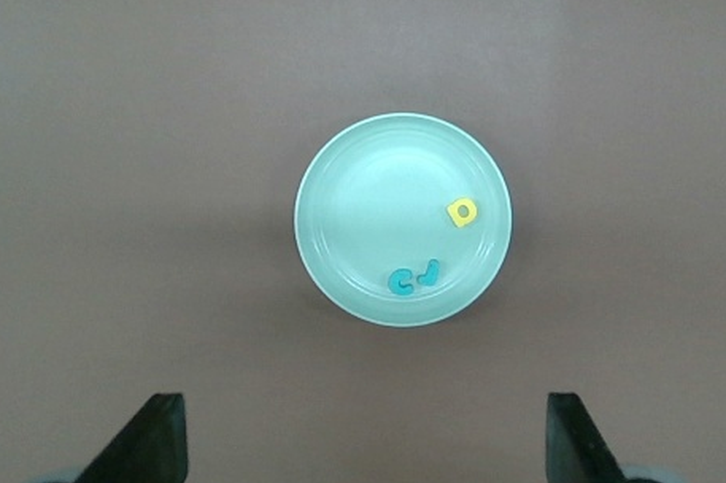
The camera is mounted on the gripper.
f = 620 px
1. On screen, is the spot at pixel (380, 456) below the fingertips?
Yes.
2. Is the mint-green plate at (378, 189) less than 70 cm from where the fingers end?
Yes.
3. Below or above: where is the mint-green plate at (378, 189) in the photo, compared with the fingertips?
Above.
